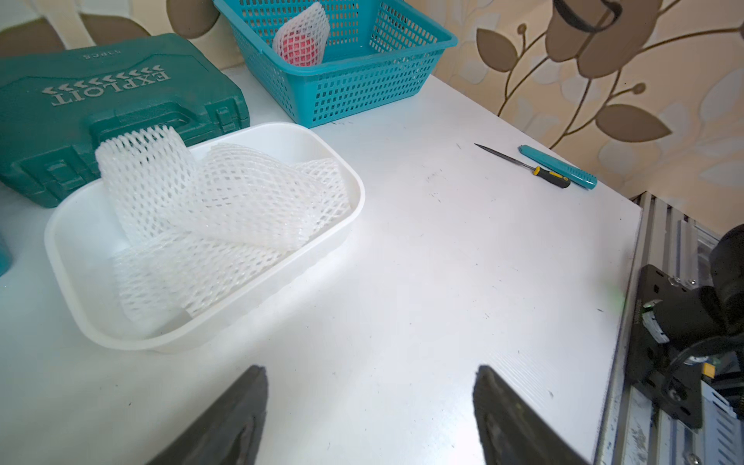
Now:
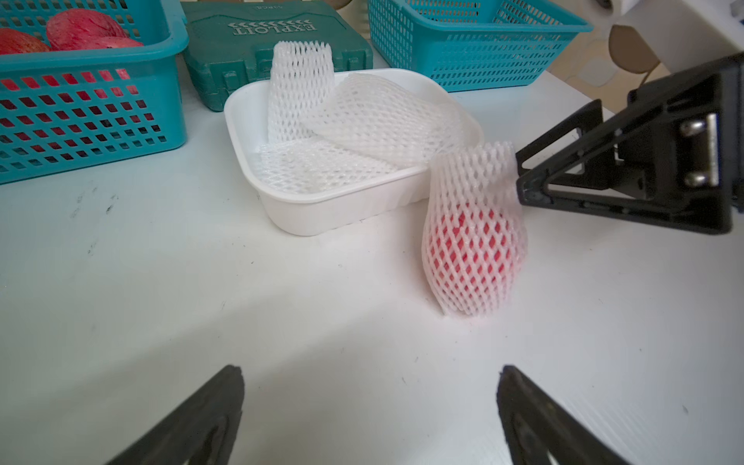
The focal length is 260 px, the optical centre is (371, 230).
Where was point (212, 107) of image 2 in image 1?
[45, 204]
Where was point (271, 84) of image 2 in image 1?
[107, 189]
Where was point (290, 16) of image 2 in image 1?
[133, 62]
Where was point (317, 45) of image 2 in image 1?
[160, 131]
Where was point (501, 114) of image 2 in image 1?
[391, 134]
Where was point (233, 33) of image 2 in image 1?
[52, 104]
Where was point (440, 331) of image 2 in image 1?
[348, 405]
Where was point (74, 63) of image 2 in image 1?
out of view
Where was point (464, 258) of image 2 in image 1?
moved
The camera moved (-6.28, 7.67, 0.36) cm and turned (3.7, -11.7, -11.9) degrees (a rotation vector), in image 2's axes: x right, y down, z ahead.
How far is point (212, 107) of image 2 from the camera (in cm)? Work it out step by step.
In image 1: (45, 204)
Lens distortion: small, but non-square pixels can throw off triangulation
Estimated depth ≈ 32.2 cm
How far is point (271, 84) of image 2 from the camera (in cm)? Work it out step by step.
In image 1: (107, 189)
Lens distortion: small, but non-square pixels can throw off triangulation
Estimated depth ≈ 25.2 cm
